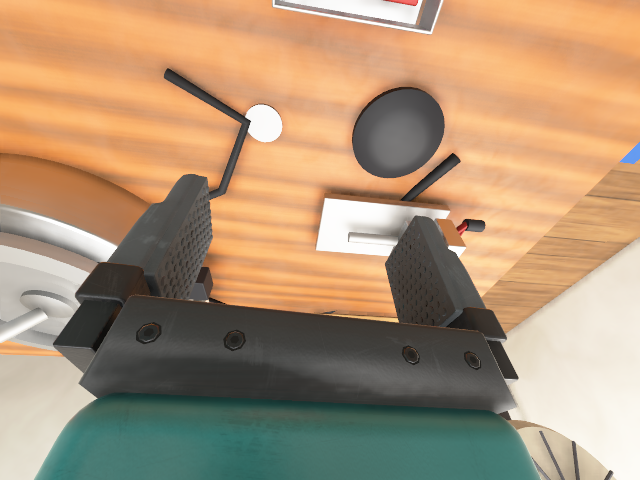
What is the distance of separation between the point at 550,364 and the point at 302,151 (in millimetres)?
2543

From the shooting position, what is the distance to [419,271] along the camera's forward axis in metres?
0.12

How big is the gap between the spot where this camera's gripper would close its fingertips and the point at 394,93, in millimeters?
233

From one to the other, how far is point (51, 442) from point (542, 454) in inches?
104.96

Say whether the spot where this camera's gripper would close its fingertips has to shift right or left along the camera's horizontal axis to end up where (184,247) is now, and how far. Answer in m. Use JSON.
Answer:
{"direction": "left", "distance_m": 0.044}

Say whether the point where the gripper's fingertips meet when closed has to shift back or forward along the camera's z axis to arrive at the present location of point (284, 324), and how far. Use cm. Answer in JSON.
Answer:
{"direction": "back", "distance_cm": 6.7}

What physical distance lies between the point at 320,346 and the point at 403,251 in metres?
0.08

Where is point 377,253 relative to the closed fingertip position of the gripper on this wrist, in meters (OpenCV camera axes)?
(0.104, 0.030, 0.321)

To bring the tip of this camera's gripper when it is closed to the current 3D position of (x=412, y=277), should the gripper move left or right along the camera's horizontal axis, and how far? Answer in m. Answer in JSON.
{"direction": "right", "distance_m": 0.047}

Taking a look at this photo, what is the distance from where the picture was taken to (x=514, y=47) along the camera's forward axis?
266mm

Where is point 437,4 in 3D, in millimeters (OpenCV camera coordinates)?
(91, -182, 203)

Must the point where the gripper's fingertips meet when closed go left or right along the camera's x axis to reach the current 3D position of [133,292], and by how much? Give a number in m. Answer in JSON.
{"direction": "left", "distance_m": 0.044}

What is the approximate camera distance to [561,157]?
0.35 metres

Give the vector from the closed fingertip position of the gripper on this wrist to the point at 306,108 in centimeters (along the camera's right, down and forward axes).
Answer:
(-1.1, -14.6, 17.3)

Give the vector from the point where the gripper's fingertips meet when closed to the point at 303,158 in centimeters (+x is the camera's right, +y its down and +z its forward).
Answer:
(-1.7, -10.2, 21.7)

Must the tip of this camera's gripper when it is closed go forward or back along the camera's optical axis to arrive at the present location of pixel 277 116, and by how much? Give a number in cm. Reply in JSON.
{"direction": "forward", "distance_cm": 17.5}

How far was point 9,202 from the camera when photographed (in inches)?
11.71

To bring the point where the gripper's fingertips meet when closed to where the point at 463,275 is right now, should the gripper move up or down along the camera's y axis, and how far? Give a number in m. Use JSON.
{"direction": "down", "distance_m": 0.020}

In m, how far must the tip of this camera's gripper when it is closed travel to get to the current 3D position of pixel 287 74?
0.23

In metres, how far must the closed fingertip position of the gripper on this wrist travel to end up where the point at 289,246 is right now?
0.34
